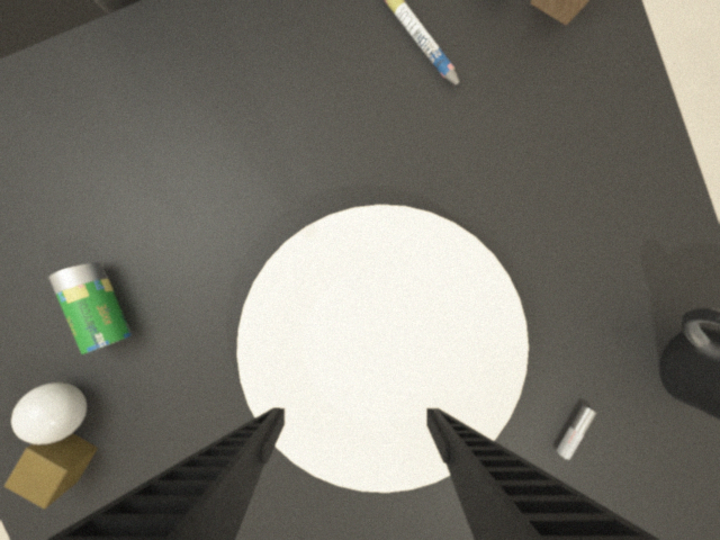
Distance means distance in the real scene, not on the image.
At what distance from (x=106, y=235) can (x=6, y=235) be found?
79 mm

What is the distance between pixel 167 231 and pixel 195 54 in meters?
0.14

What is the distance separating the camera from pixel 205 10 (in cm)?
28.1

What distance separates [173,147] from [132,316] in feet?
0.45

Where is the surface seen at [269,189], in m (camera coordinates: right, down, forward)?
(-0.072, -0.064, 0.289)

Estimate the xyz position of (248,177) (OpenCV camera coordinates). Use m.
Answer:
(-0.088, -0.073, 0.288)

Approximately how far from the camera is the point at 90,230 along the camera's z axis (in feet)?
0.95

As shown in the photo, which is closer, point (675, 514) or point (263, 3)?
point (263, 3)

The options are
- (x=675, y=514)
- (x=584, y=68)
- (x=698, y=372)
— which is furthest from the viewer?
(x=675, y=514)

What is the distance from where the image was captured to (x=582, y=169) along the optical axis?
290 mm

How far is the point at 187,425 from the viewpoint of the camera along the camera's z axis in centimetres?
29.8

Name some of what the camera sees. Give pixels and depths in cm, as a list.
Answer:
- battery [576, 431]: 29.2 cm
- plate [380, 344]: 29.2 cm
- ball [48, 413]: 25.8 cm
- pen [424, 39]: 27.4 cm
- cube [51, 469]: 26.4 cm

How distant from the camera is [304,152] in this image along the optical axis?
0.29 meters

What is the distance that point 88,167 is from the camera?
286 millimetres

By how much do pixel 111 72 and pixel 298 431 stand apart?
0.31 metres

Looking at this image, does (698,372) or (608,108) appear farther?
(608,108)

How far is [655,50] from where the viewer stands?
28.6 cm

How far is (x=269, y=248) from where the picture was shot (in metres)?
0.29
